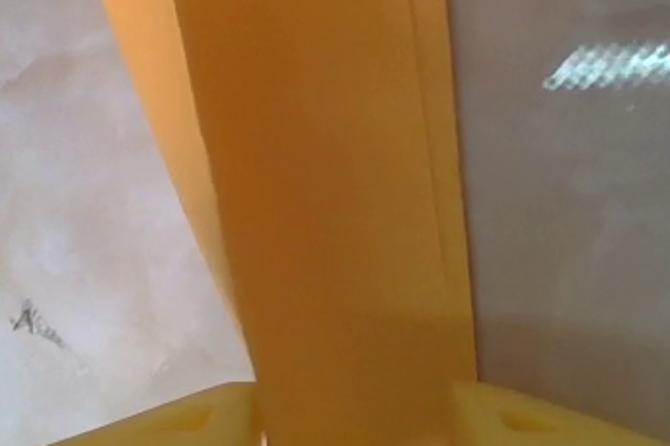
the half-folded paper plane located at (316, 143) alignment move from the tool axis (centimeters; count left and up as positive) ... [+0.5, +3.4]
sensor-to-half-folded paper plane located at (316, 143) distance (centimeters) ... 8.5
